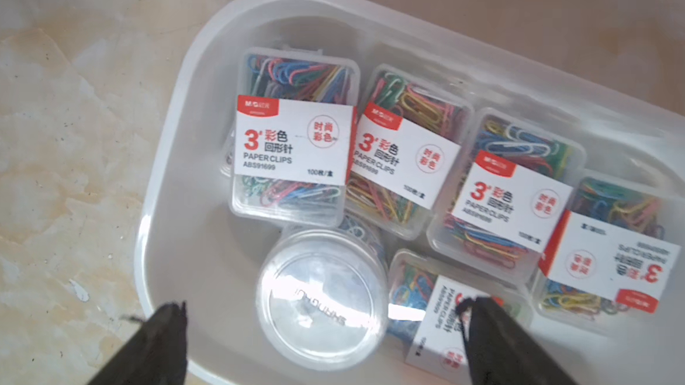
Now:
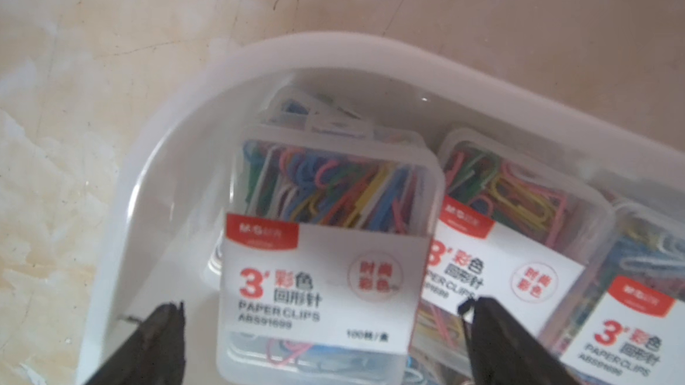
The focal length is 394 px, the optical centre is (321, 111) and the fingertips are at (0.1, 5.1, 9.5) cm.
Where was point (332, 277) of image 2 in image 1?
[298, 132]
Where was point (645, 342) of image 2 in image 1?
[502, 196]
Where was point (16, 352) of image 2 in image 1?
[67, 270]
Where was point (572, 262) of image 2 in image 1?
[452, 143]
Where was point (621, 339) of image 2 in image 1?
[487, 195]
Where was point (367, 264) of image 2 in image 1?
[318, 123]
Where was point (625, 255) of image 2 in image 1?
[487, 141]
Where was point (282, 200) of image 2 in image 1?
[270, 92]
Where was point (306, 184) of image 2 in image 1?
[284, 83]
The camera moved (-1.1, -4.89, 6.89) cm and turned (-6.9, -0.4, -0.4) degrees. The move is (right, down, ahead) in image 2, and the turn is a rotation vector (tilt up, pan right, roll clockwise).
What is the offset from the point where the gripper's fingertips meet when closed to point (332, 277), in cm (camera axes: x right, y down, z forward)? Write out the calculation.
In image 1: (298, 132)
Lens distortion: small
With the camera's turn undone = (298, 132) rotated by (6.9, 0.4, 0.4) degrees = (301, 84)
Disparity in y = 84 - 277 = -193 px
Pixels from centre = 84 - 111 = -27 px
Depth = (focal length * move down - pixels from centre * move ahead) / disparity = (394 * (-4.89) - (-27) * 6.89) / (-193) = (-1926.66 - (-186.03)) / (-193) = -1740.63 / (-193) = 9.0 cm
Right of the camera: about 0.3 cm
Down from the camera: about 3.5 cm
From the fingertips = (right, down, depth) - fingertips = (0.3, 3.5, 9.0) - (0.1, 5.1, 9.5) = (0.2, -1.6, -0.5) cm
Would the fingertips close on that exact spot? maybe
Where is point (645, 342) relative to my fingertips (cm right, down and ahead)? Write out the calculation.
In image 1: (502, 196)
Lens distortion: small
With the camera's turn undone = (502, 196) rotated by (6.9, 0.4, 0.4) degrees = (502, 149)
Disparity in y = 149 - 342 = -193 px
Pixels from centre = 149 - 111 = 38 px
Depth = (focal length * move down - pixels from centre * move ahead) / disparity = (394 * (-4.89) - 38 * 6.89) / (-193) = (-1926.66 - 261.82) / (-193) = -2188.48 / (-193) = 11.3 cm
Right of the camera: about 9.3 cm
Down from the camera: about 6.2 cm
From the fingertips = (right, down, depth) - fingertips = (9.3, 6.2, 11.3) - (0.1, 5.1, 9.5) = (9.2, 1.1, 1.8) cm
Would the fingertips close on that exact spot? no
